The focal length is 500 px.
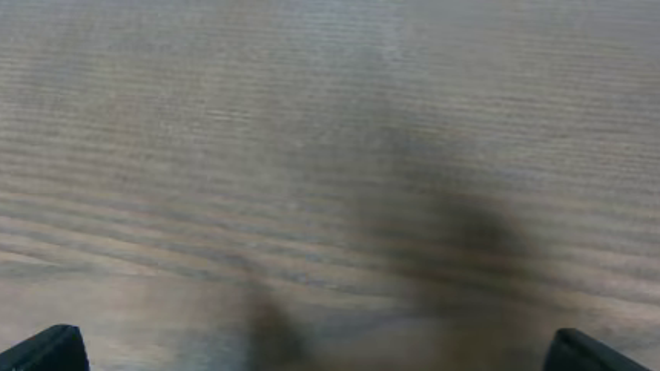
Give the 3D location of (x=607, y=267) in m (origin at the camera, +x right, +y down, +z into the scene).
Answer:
(0.103, 0.031, 0.190)

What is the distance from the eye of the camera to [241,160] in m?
0.21

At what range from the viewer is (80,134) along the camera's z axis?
0.22 m

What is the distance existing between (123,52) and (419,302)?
18.8cm

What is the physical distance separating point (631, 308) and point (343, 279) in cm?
10.3

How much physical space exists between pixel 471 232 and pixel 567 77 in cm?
9.6

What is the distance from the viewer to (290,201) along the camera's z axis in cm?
20.5

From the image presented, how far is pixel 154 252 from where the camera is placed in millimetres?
195

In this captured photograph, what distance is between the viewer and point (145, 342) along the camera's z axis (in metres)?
0.18

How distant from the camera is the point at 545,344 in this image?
176 mm

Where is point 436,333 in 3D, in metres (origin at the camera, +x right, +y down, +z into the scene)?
(0.037, 0.052, 0.178)

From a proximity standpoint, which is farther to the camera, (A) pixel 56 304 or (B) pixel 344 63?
(B) pixel 344 63

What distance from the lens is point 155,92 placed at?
0.770ft

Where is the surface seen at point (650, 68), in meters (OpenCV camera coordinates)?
(0.150, -0.055, 0.238)

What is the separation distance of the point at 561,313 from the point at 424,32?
145 millimetres

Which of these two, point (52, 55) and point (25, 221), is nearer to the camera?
point (25, 221)

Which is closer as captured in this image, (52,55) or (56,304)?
(56,304)

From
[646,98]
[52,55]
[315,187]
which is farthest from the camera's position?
[52,55]

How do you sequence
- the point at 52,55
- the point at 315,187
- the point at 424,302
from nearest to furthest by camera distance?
1. the point at 424,302
2. the point at 315,187
3. the point at 52,55

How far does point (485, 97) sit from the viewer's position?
0.756 ft

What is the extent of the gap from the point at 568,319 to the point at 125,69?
223 millimetres

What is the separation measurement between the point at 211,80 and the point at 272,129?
0.142 feet

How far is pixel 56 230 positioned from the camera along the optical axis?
0.20 metres
